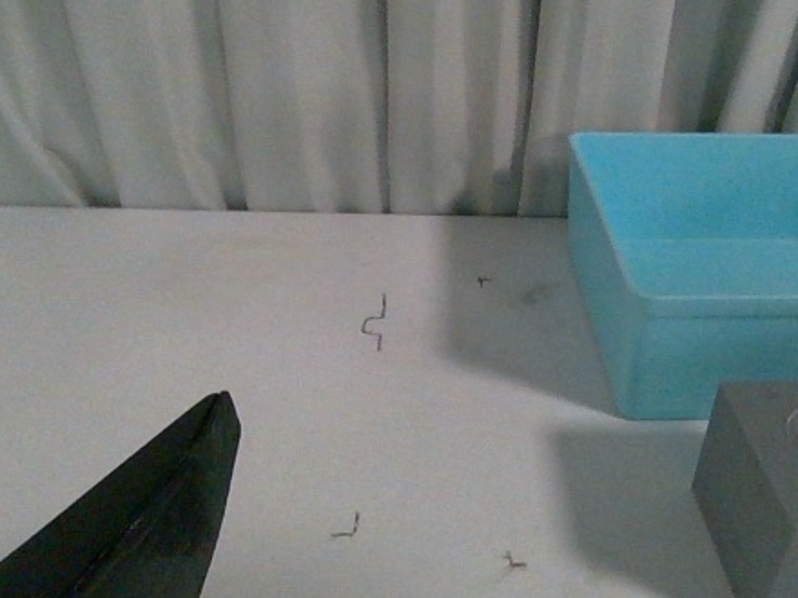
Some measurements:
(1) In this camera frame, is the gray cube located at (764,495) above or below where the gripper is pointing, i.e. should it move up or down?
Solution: down
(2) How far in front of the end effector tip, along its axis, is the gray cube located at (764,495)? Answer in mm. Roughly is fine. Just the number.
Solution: 143
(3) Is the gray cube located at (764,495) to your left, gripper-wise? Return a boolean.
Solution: False
